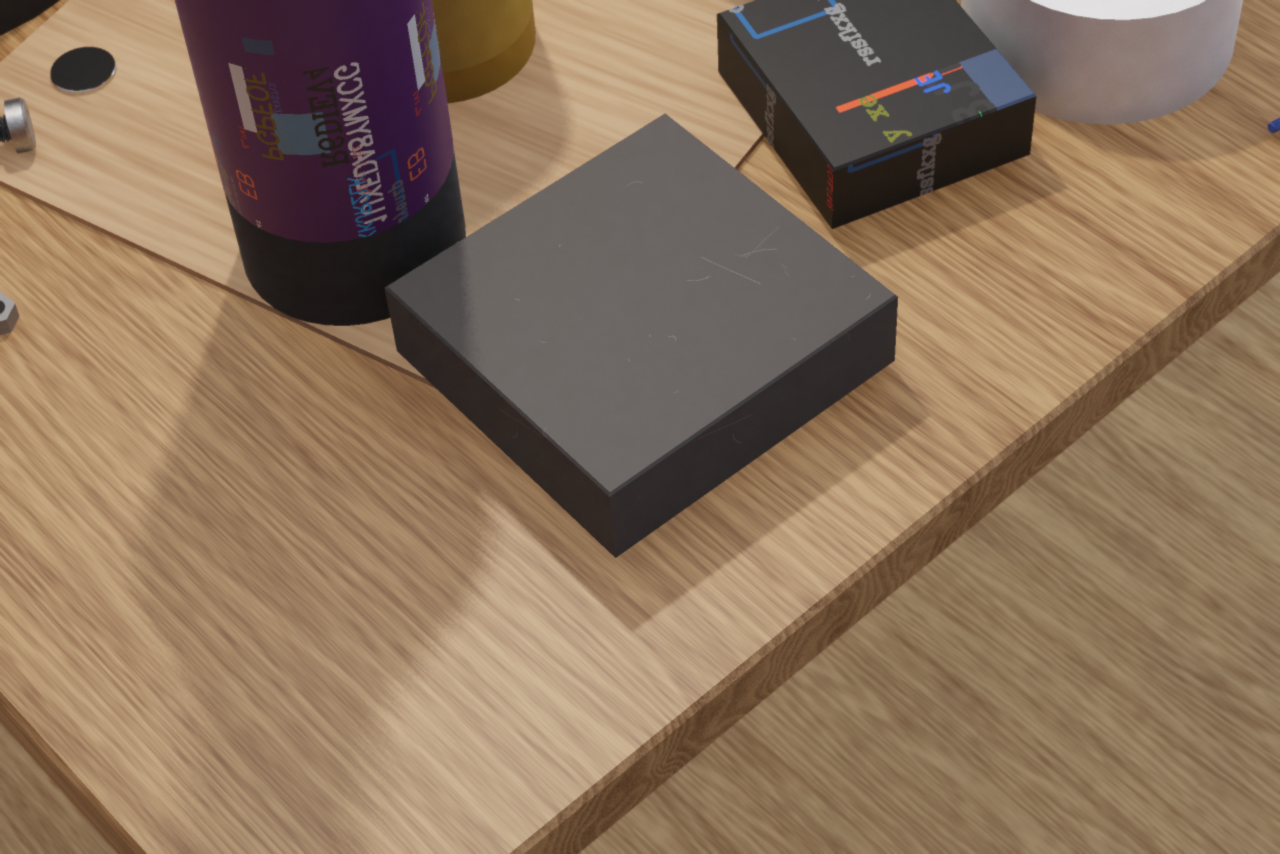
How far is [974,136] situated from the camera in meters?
0.80

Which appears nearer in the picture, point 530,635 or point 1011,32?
point 530,635

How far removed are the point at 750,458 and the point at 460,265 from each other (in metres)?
0.11

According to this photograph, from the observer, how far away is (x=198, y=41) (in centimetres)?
71.1

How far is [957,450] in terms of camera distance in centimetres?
75.0

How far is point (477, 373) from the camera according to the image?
2.409 feet

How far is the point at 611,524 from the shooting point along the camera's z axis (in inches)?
28.08

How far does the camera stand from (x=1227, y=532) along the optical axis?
1.73 metres

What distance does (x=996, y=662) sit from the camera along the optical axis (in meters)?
1.67

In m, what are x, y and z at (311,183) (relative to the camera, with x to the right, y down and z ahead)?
(-0.101, -0.075, 0.740)

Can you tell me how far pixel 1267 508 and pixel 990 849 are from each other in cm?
35.2

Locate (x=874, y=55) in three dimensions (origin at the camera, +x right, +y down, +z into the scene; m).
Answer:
(0.080, -0.126, 0.818)

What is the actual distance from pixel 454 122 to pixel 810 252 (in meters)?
0.16

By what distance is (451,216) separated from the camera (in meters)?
0.79

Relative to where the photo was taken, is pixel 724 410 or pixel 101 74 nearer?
pixel 724 410

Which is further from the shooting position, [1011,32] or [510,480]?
[1011,32]

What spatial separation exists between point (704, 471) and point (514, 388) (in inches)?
2.47
